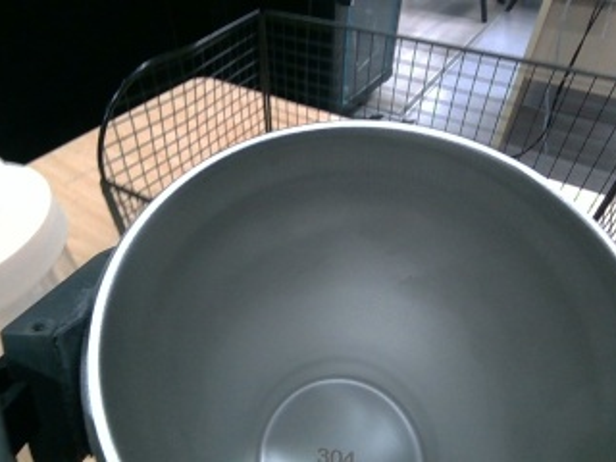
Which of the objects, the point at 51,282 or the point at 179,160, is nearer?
the point at 51,282

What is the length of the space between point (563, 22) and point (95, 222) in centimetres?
149.0

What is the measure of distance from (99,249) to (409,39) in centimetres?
32.5

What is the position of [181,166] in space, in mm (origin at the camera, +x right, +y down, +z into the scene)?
(-146, -75, 486)

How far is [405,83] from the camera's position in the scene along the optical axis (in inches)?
81.74

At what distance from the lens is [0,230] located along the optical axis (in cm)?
16.0

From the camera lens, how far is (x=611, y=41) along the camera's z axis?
1.262 metres

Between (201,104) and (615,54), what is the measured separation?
134.7 centimetres

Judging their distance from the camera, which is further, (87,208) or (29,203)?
(87,208)

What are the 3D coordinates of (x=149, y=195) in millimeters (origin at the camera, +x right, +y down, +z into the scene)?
(-170, -38, 448)

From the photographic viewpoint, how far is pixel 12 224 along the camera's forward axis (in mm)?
163

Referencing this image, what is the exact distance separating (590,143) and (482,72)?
746 mm

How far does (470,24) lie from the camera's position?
2876 mm

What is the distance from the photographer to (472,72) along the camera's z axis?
2156 mm

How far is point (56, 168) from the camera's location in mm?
477

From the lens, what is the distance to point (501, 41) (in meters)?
2.643

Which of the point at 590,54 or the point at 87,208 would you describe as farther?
the point at 590,54

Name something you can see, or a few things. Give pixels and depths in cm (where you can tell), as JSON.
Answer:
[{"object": "basket", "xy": [482, 106], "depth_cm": 184.4}, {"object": "cup", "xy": [376, 308]}]
